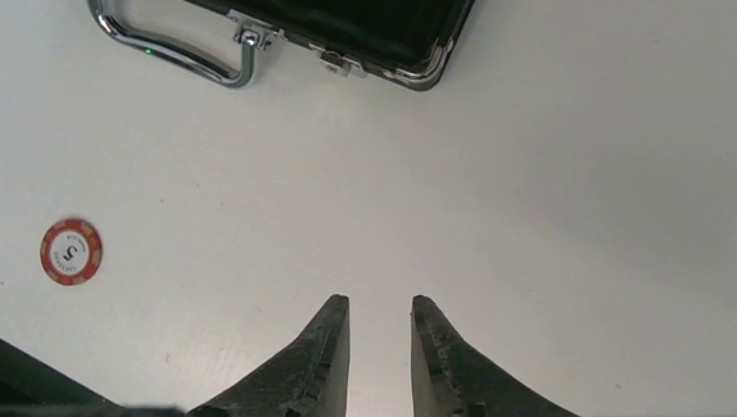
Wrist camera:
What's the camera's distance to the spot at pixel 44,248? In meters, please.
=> 0.339
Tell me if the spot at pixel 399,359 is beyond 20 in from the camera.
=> No
